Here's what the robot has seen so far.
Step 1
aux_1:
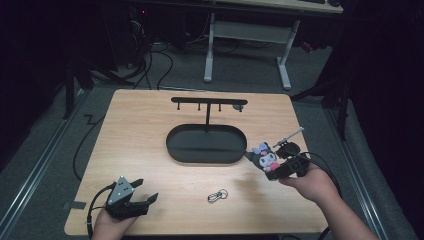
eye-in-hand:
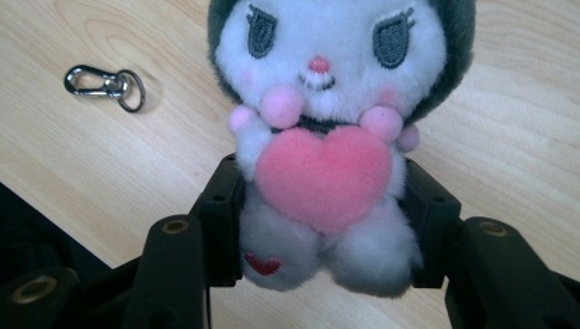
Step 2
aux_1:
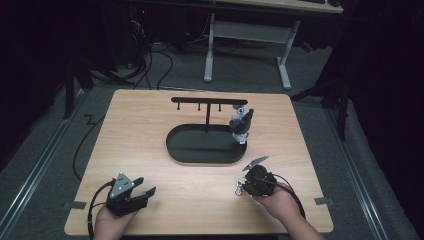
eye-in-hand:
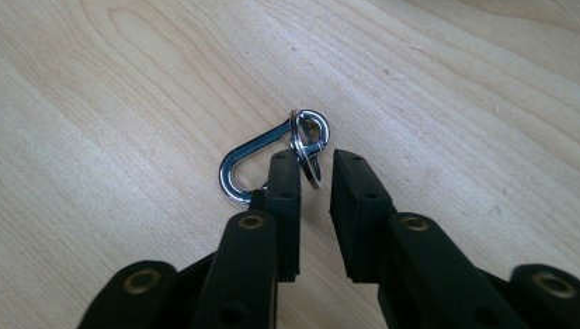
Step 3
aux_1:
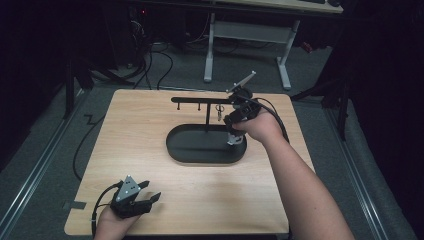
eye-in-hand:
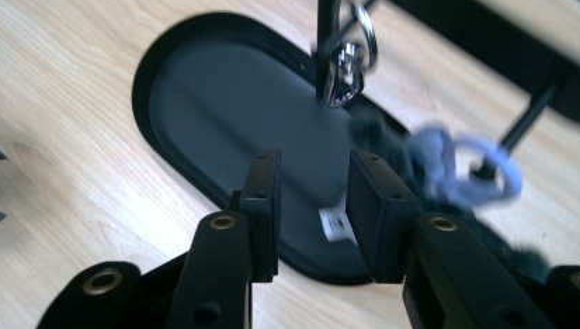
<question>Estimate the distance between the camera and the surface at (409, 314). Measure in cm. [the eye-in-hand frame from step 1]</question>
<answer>roughly 19.8 centimeters</answer>
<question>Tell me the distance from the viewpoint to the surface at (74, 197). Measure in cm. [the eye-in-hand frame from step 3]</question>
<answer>roughly 29.8 centimeters</answer>
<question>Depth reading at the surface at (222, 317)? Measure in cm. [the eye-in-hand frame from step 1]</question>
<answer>roughly 21.2 centimeters</answer>
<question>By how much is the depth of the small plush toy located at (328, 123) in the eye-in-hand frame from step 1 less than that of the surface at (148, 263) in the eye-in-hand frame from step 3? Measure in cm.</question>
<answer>20.0 centimeters</answer>
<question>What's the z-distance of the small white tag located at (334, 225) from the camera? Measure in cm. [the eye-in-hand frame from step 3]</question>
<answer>roughly 27.4 centimeters</answer>
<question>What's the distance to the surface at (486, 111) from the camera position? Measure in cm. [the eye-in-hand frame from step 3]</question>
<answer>roughly 28.5 centimeters</answer>
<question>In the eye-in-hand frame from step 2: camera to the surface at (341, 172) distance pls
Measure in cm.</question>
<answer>roughly 8.9 centimeters</answer>
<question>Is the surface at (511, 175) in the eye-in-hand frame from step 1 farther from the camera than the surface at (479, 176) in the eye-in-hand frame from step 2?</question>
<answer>yes</answer>
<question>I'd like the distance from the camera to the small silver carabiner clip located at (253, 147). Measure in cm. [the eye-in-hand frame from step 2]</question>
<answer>roughly 12.3 centimeters</answer>
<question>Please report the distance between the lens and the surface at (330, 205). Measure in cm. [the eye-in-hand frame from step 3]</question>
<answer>roughly 27.7 centimeters</answer>
